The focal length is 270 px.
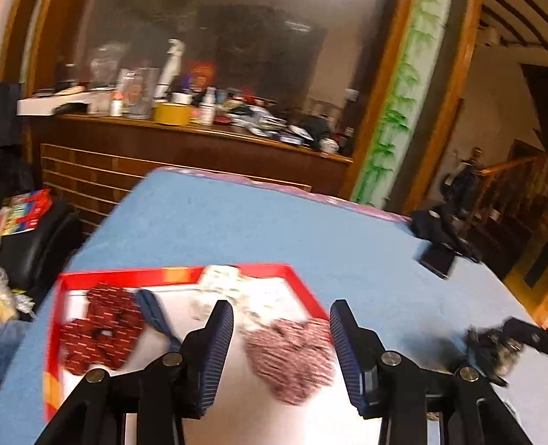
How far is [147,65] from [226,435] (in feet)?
3.377

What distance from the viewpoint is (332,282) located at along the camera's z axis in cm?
36.7

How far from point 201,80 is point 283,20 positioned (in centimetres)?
33.9

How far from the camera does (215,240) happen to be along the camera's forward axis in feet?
1.272

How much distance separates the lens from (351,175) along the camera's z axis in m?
0.812

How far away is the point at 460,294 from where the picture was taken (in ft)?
1.384

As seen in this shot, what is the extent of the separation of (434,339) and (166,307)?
0.347 meters

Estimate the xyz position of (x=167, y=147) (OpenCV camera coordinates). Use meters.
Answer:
(-0.299, -0.214, 0.695)

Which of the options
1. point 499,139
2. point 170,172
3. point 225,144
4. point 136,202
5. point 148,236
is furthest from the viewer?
point 499,139

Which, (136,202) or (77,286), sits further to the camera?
(136,202)

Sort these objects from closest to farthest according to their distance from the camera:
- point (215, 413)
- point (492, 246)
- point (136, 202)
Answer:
point (215, 413)
point (136, 202)
point (492, 246)

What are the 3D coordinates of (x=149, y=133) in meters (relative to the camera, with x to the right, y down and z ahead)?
(-0.349, -0.253, 0.669)

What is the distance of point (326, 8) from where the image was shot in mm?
669

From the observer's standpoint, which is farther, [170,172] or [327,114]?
[327,114]

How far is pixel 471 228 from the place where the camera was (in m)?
2.531

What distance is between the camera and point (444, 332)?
31.8cm

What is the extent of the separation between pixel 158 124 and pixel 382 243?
2.065 feet

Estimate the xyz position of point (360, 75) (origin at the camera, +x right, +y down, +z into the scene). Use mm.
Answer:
(287, -503, 782)

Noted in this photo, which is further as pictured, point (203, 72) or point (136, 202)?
point (203, 72)

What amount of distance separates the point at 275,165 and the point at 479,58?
4938 mm

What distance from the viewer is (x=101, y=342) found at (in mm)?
162

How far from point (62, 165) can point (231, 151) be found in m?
0.620

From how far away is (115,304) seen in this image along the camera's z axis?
195 millimetres
